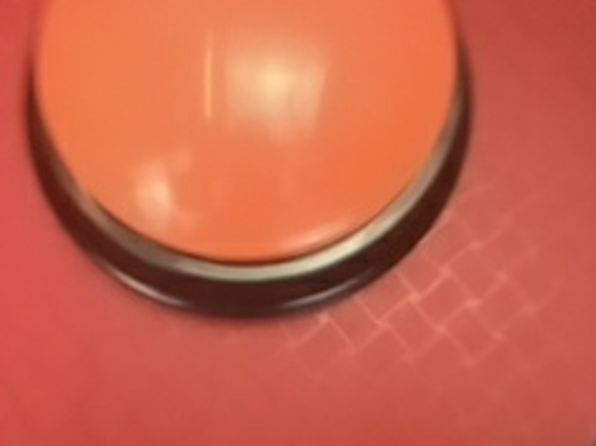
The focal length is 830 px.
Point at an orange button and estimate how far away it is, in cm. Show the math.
Position in the image: (246, 61)
Edge pixels: (36, 63), (459, 63)
Apparent size = 459 − 36 = 423 px
Real size ≈ 7.1 cm
Depth = focal length × real size ÷ apparent size = 830 × 7.1 ÷ 423 = 13.9 cm
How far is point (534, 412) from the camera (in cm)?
16.3
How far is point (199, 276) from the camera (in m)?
0.142
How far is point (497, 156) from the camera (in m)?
0.171
